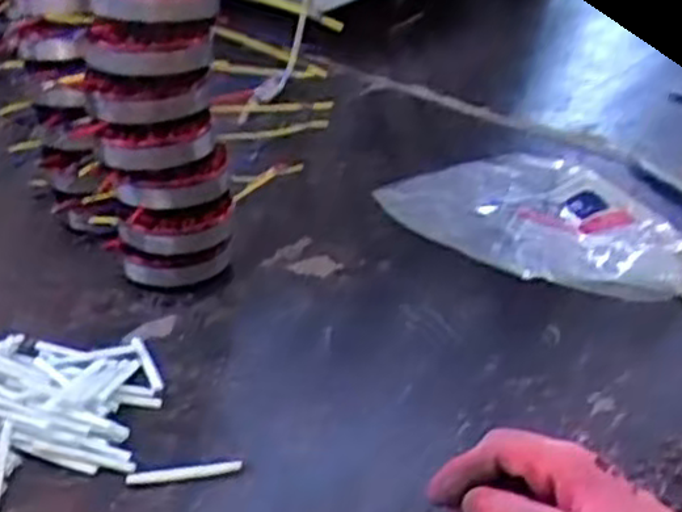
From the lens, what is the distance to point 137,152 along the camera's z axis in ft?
2.111

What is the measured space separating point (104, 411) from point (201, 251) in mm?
157

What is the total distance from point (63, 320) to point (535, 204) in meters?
0.394

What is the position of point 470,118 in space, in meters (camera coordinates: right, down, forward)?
(0.135, -0.143, 0.977)

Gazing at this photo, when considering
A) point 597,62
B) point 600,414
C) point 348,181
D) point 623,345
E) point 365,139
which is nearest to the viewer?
point 600,414

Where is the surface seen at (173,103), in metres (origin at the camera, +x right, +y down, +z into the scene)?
(-0.119, -0.109, 0.665)

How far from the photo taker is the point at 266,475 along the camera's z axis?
1.799 ft

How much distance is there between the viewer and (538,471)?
1.588 feet

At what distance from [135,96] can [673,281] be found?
424mm

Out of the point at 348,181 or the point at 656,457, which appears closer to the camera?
the point at 656,457

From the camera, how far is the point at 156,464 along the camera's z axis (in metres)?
0.549

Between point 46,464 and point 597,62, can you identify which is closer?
point 46,464

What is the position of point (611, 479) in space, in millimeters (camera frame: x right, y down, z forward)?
(138, 114, 476)

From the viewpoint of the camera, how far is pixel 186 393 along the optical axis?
607mm

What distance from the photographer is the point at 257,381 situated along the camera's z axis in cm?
62.2

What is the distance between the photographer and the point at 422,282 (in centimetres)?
71.4

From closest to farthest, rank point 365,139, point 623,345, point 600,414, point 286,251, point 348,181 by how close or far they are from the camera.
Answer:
point 600,414 < point 623,345 < point 286,251 < point 348,181 < point 365,139

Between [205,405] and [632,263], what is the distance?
1.102 ft

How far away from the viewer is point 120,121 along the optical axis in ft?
2.134

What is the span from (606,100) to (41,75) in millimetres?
617

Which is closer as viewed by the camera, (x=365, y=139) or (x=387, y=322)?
(x=387, y=322)

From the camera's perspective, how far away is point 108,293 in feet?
2.319

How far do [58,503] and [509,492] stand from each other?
251 mm
